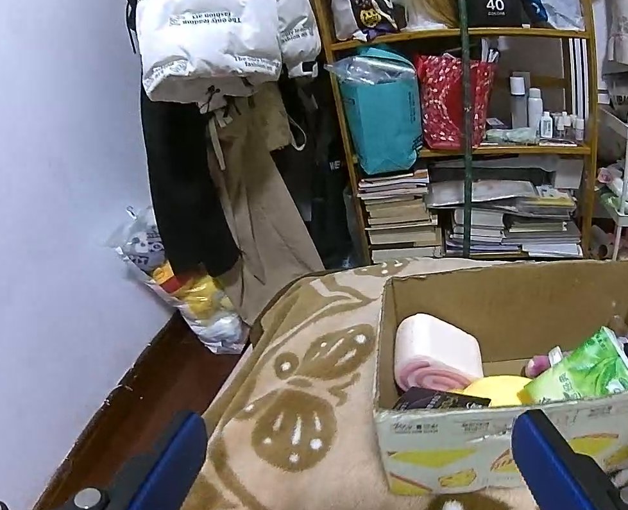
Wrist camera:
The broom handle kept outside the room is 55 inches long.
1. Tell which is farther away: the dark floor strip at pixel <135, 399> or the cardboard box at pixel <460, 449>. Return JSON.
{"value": "dark floor strip"}
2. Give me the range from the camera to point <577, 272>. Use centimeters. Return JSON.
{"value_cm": 28.2}
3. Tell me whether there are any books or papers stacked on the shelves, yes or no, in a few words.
Yes, there are.
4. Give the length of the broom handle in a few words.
55 inches
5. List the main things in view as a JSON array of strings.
["cardboard box", "pink rolled item", "green packet", "yellow object", "patterned blanket", "shelving unit", "stacked books and papers", "teal bag", "red bag", "bottles", "hanging clothes", "white bag", "plastic bag", "gripper fingers"]
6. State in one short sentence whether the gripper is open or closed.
The gripper is open.
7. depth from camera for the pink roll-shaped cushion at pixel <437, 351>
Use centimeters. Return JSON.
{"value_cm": 29.3}
